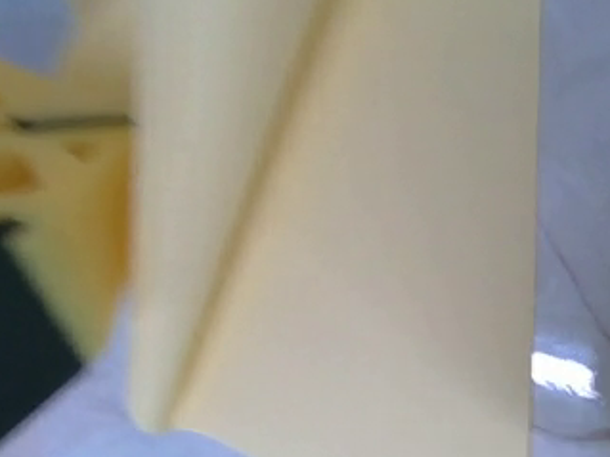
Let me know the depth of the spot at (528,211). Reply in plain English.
Around 92 mm.
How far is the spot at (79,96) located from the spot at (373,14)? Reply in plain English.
My estimate is 64 mm.
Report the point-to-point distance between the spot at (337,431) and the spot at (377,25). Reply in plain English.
Straight line: 73 mm.
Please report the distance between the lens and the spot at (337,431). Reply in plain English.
The camera is 136 mm from the spot at (337,431).
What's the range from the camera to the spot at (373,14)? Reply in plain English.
Approximately 100 mm.
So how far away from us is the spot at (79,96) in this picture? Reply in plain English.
It's about 142 mm away.
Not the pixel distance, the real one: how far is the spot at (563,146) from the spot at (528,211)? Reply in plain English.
10 mm or so.
